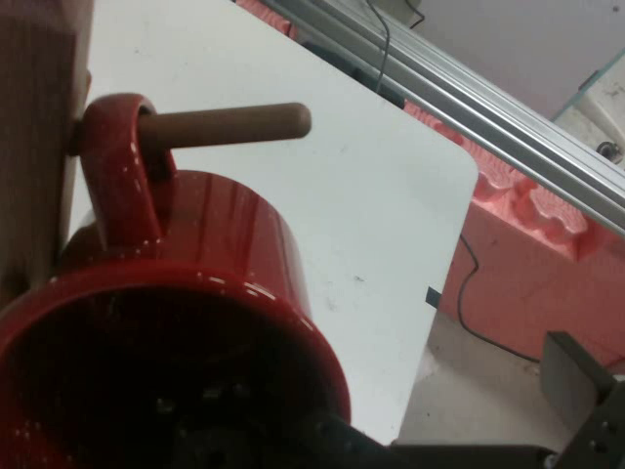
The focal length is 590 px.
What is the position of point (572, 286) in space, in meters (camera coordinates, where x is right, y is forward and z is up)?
(0.469, 1.077, -0.096)

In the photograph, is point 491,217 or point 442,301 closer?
point 491,217

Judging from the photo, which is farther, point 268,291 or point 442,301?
point 442,301

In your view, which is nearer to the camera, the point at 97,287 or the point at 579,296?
the point at 97,287

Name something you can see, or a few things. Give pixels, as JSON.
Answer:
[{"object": "red mug", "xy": [195, 321]}]

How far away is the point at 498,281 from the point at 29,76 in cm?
109.1

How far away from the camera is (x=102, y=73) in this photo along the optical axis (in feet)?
1.747

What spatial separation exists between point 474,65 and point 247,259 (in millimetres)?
926

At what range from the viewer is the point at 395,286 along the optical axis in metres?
0.530

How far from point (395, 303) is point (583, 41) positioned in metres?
0.630

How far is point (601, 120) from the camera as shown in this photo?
1.793 metres

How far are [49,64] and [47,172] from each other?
34 millimetres

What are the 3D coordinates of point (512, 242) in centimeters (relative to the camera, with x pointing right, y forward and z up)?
(35.1, 104.7, -1.6)

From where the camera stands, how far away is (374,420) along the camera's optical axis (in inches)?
17.97

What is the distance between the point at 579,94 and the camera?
98.4 centimetres

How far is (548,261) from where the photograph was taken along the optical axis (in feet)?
3.442

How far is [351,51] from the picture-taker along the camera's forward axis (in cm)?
85.3

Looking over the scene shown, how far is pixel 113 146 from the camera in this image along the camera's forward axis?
0.149m
